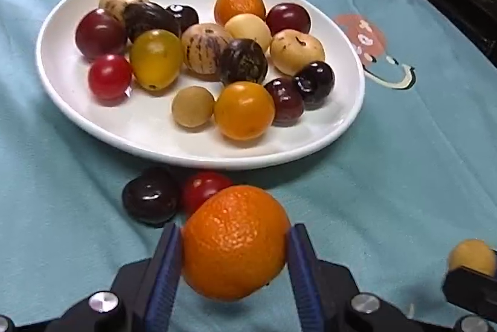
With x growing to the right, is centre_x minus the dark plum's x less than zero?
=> no
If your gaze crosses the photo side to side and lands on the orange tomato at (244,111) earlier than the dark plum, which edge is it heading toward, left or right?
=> left
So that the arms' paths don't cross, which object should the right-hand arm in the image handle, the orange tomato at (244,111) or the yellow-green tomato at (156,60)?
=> the orange tomato
